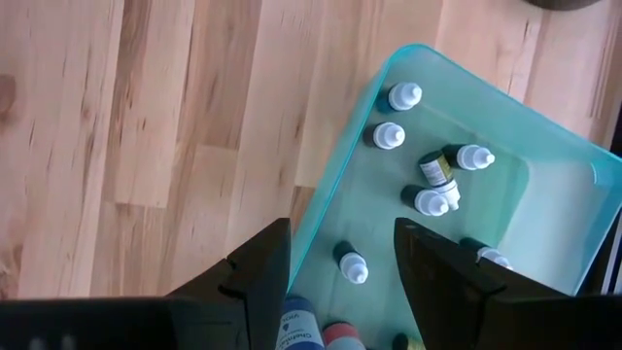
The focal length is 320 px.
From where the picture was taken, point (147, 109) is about 0.216 meters away.
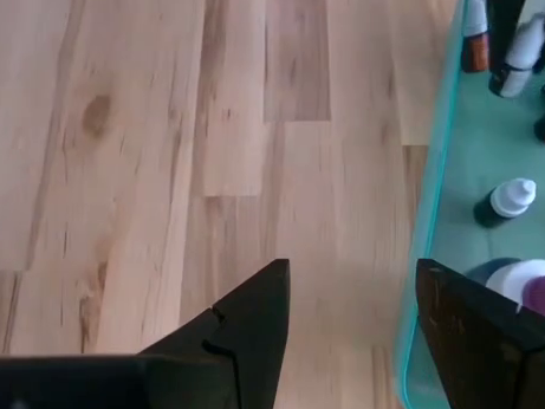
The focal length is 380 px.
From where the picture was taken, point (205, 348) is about 0.062 meters away.
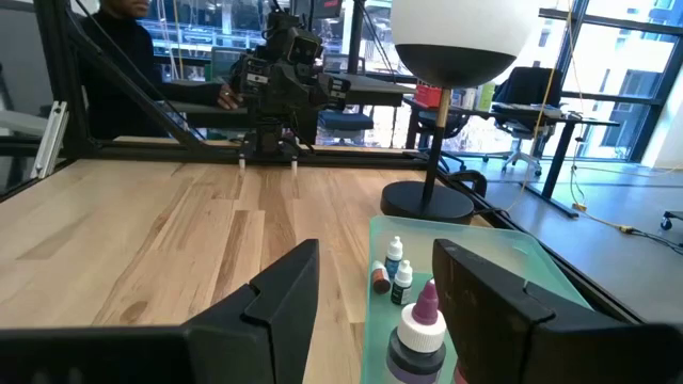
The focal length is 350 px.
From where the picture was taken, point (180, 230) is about 0.456 meters away.
